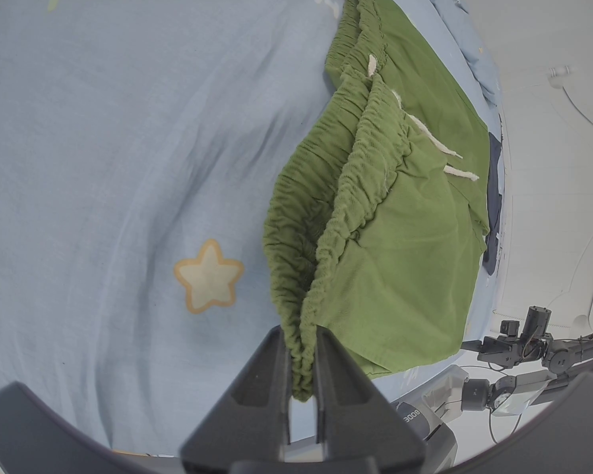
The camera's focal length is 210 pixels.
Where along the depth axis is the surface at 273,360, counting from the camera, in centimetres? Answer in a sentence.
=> The surface at 273,360 has a depth from the camera of 6.9 centimetres.
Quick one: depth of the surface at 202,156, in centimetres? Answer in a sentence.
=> The distance from the camera to the surface at 202,156 is 9.1 centimetres.
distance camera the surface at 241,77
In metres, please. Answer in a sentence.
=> The depth of the surface at 241,77 is 0.094 metres.
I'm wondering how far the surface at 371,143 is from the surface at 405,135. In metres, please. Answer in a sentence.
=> The direct distance between the surface at 405,135 and the surface at 371,143 works out to 0.029 metres.
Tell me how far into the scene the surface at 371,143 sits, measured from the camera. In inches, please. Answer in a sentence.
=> The distance between the lens and the surface at 371,143 is 3.3 inches.
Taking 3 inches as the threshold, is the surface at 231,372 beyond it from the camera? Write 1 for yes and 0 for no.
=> 1
